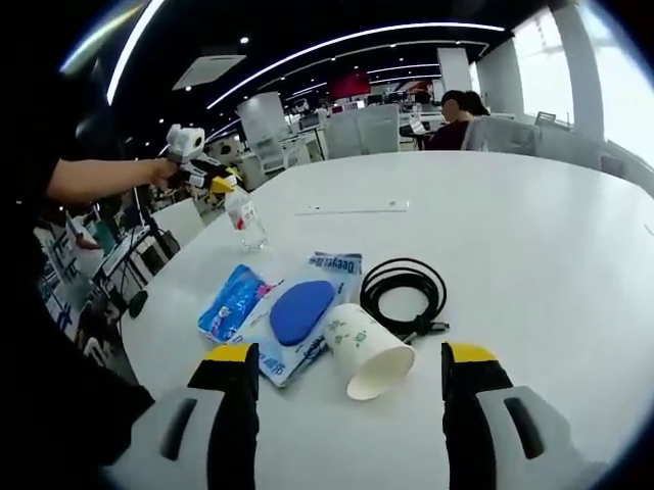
estimated 3D distance, the spot at (378, 433) to the spot at (372, 232) (millimetres): 353
estimated 3D distance, the spot at (352, 141) to the spot at (469, 198) (millimetres): 886
estimated 3D distance, the spot at (304, 374) to the spot at (224, 291) (millimetres): 181
the spot at (372, 232) camera distance (millimetres): 432
depth at the spot at (352, 141) (millimetres): 1146
the spot at (378, 433) depth (from camera) (millimetres): 151
the spot at (431, 344) range from camera (millimetres): 218
farthest of the spot at (304, 374) and the spot at (224, 291): spot at (224, 291)
